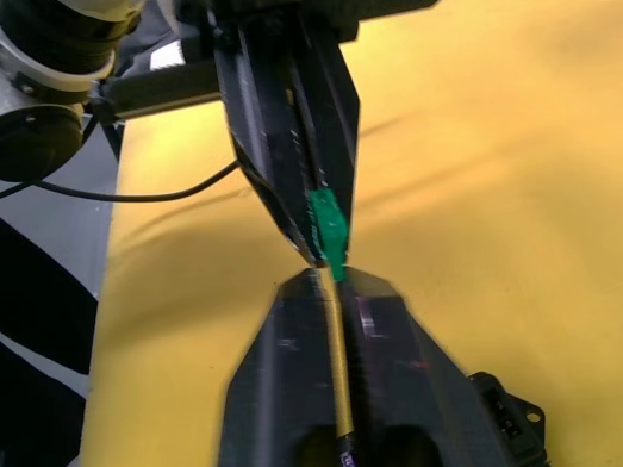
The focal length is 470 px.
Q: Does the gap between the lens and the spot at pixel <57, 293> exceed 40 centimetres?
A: yes
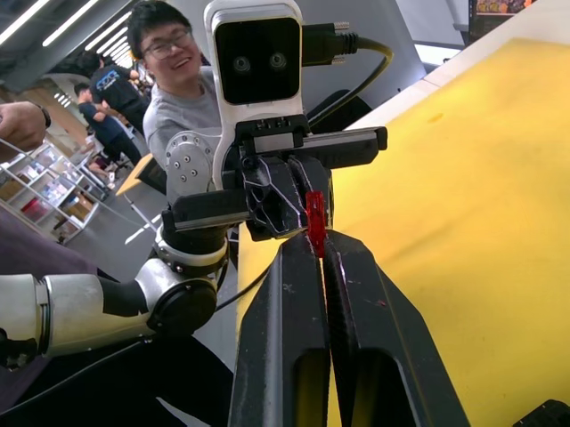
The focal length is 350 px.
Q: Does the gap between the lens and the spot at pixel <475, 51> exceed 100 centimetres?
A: no
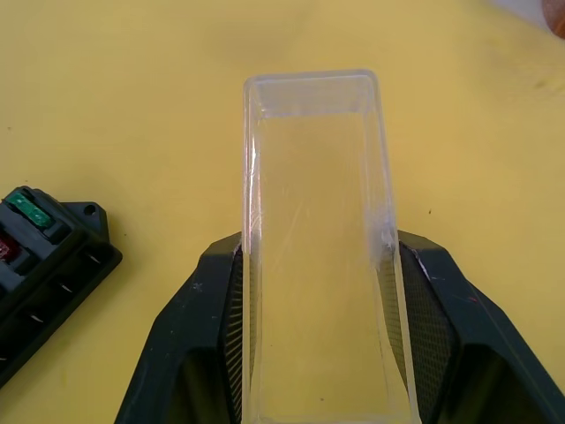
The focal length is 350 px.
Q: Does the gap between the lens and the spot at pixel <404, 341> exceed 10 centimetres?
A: no
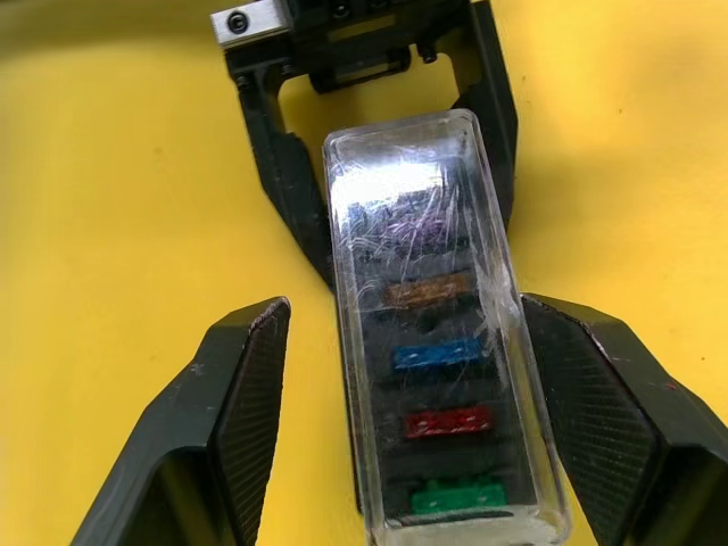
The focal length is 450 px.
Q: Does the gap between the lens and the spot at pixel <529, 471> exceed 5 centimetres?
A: yes
